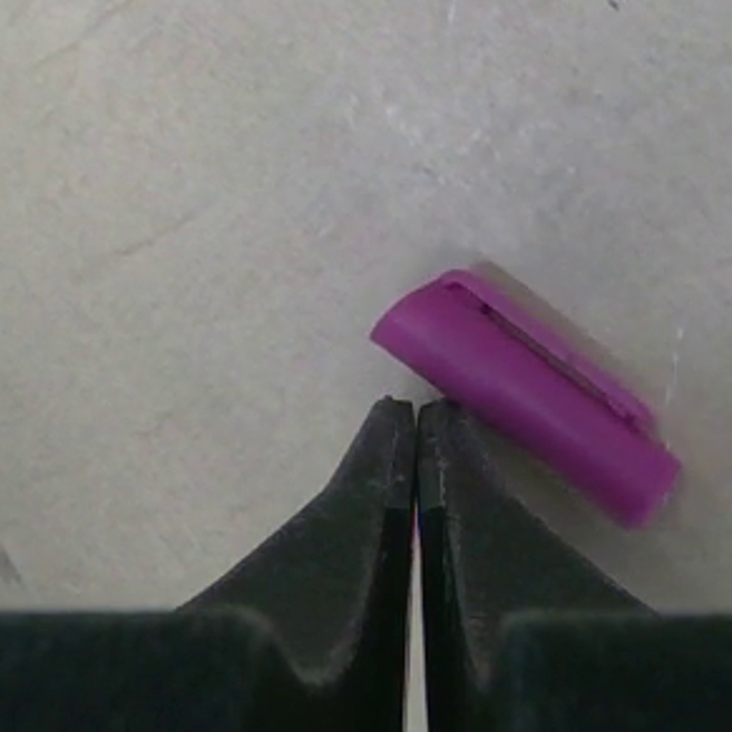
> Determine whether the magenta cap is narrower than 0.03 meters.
Yes
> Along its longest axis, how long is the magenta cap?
Approximately 0.04 meters
